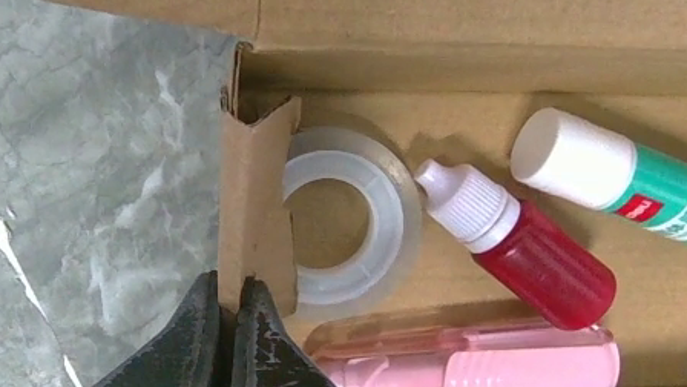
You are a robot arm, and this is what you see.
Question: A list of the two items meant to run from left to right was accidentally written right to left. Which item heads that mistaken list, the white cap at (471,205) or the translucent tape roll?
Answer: the white cap

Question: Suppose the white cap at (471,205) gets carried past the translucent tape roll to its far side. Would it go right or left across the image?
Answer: left

